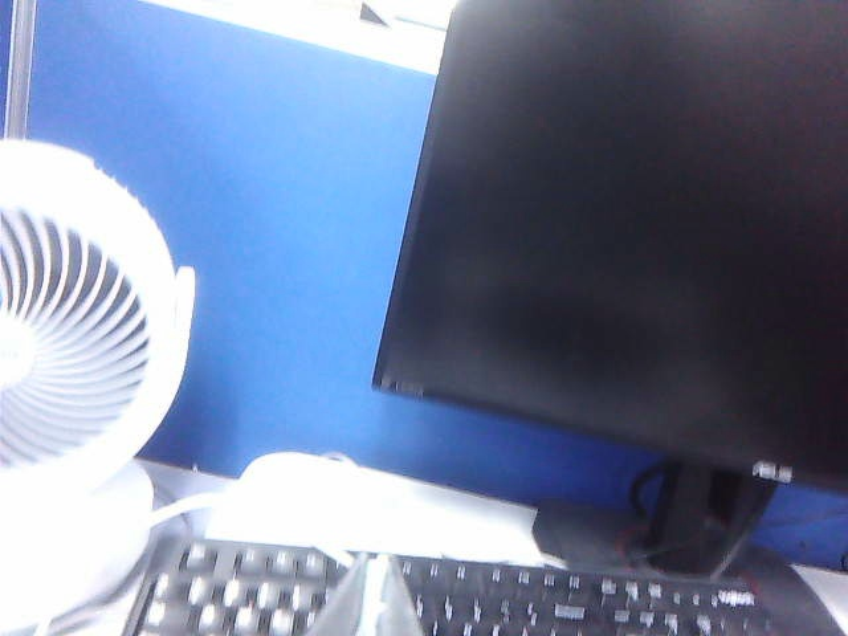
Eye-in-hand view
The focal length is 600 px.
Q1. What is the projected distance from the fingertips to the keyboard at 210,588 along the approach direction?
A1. 17.1 cm

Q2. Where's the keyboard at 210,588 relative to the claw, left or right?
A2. left

